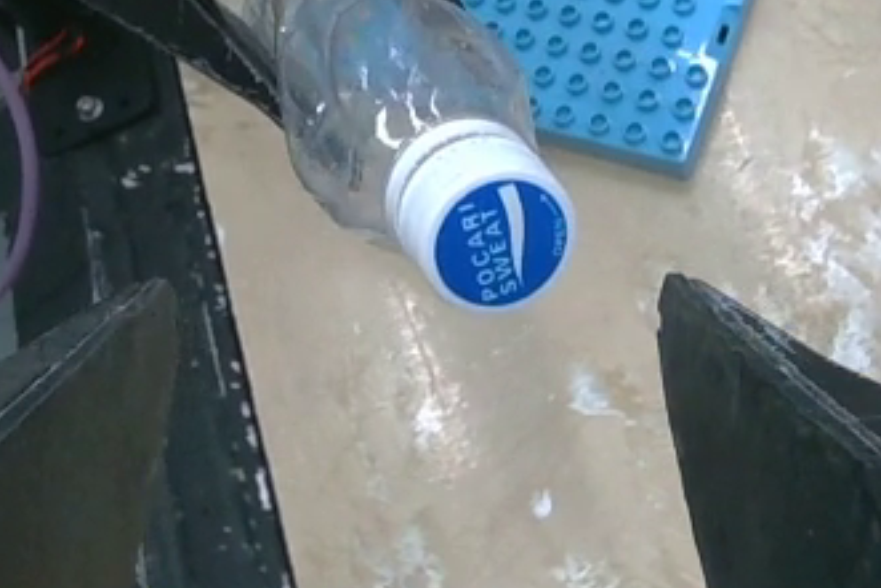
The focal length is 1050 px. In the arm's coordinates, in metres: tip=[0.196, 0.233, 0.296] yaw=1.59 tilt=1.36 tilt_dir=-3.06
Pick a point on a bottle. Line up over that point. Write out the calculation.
Bottle: at (405, 94)
Where the gripper would land: (662, 551)
Gap right in the picture ≈ -0.015 m
Gap up in the picture ≈ 0.059 m
Picture right, in the arm's axes = (cos(yaw), sin(yaw)) = (cos(1.59), sin(1.59)) = (-0.019, 1.000)
Picture up, in the arm's axes = (-sin(yaw), cos(yaw)) = (-1.000, -0.019)
Move = gap right · picture right + gap up · picture up = -0.015 · (-0.019, 1.000) + 0.059 · (-1.000, -0.019) = (-0.059, -0.016) m
New position = tip + move = (0.196, 0.233) + (-0.059, -0.016) = (0.137, 0.217) m
Length of the move = √((-0.059)² + (-0.016)²) = 0.061 m
Lined up already (within 0.02 m)? 0.061 ≥ 0.02, so no
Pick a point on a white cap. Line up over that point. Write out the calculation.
White cap: at (475, 206)
Where the gripper would land: (662, 551)
Gap right in the picture ≈ 0.003 m
Gap up in the picture ≈ 0.026 m
Picture right, in the arm's axes = (cos(yaw), sin(yaw)) = (cos(1.59), sin(1.59)) = (-0.019, 1.000)
Picture up, in the arm's axes = (-sin(yaw), cos(yaw)) = (-1.000, -0.019)
Move = gap right · picture right + gap up · picture up = 0.003 · (-0.019, 1.000) + 0.026 · (-1.000, -0.019) = (-0.026, 0.003) m
New position = tip + move = (0.196, 0.233) + (-0.026, 0.003) = (0.170, 0.236) m
Length of the move = √((-0.026)² + 0.003²) = 0.026 m
Lined up already (within 0.02 m)? 0.026 ≥ 0.02, so no
